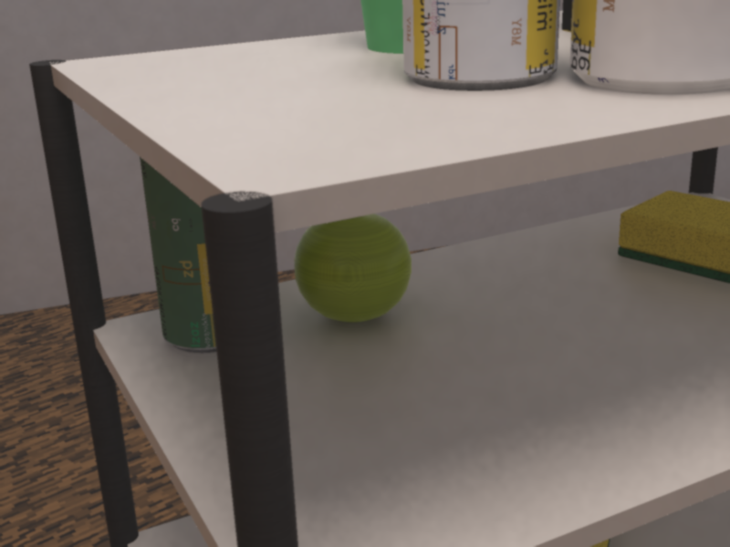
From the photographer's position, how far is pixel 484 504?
37.1 cm

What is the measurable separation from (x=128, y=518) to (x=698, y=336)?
1.204ft

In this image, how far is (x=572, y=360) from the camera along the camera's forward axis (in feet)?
1.588

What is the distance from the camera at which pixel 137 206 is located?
157.56 inches

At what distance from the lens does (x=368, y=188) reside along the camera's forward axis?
0.865 ft

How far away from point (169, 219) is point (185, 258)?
2.2cm

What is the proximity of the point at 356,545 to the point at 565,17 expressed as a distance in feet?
1.086

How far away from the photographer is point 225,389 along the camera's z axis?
0.853 ft

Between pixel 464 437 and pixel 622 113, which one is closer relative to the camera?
pixel 622 113

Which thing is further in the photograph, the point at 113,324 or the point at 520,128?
the point at 113,324

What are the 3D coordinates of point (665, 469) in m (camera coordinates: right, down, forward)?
(0.127, 0.083, 0.389)

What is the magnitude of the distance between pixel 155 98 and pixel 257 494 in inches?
7.41

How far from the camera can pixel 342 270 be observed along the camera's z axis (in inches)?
19.77

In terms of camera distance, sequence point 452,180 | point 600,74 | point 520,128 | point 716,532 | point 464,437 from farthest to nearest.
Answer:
point 716,532, point 464,437, point 600,74, point 520,128, point 452,180

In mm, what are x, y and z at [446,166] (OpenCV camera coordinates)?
(24, -32, 274)

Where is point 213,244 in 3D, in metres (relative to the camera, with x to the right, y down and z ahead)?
(-0.040, -0.008, 0.243)

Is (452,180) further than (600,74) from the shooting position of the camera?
No

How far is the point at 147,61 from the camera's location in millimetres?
482

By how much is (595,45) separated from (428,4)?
2.68 inches

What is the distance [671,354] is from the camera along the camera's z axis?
0.487 m

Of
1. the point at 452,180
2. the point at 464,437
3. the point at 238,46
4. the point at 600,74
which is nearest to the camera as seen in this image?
the point at 452,180

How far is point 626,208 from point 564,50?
10.83 inches

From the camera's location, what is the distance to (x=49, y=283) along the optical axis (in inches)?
157.19
